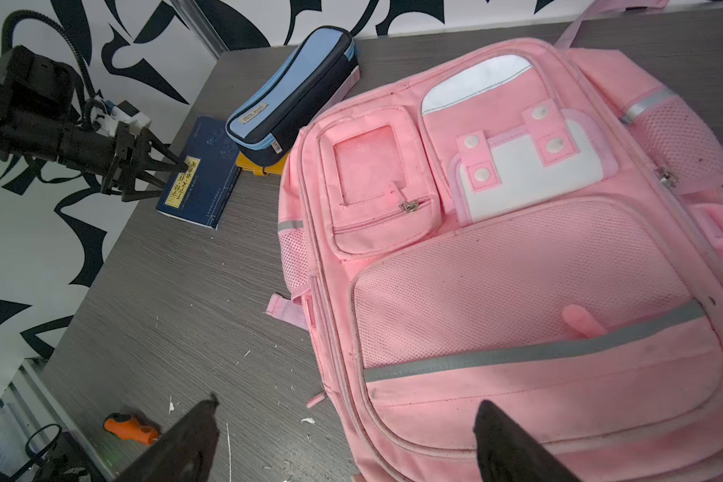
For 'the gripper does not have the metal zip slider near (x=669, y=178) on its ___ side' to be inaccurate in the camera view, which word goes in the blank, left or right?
Right.
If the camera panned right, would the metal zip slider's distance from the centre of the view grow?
No.
